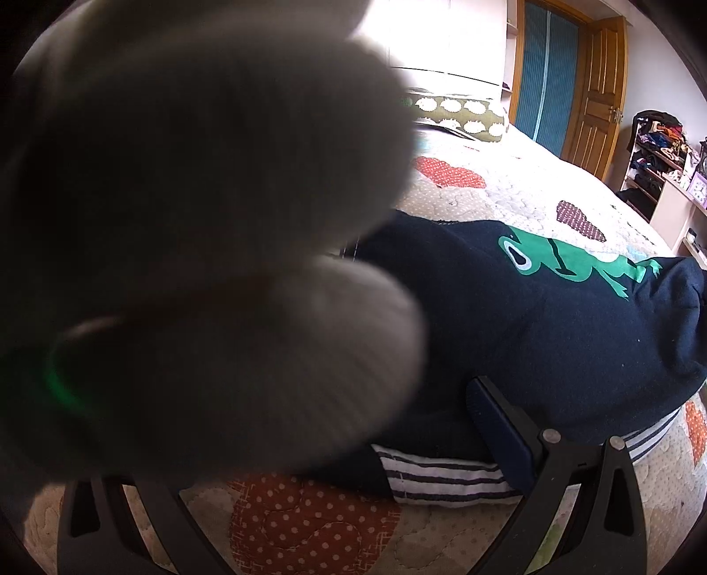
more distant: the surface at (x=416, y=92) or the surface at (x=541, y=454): surface at (x=416, y=92)
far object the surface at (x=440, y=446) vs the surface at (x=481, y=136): surface at (x=481, y=136)
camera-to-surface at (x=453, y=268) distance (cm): 12.8
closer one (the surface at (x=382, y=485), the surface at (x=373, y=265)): surface at (x=382, y=485)
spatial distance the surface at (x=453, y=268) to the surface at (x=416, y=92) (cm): 53.7
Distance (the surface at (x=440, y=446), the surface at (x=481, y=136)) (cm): 59.3
